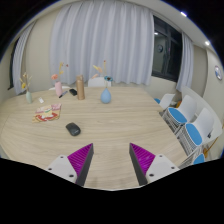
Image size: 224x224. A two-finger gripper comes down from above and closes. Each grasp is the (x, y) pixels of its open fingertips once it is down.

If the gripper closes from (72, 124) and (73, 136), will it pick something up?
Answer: No

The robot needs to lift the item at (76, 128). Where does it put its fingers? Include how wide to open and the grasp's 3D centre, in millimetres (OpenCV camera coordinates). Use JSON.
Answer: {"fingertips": [[67, 134], [79, 126]], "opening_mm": 87, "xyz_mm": [-216, 102, 448]}

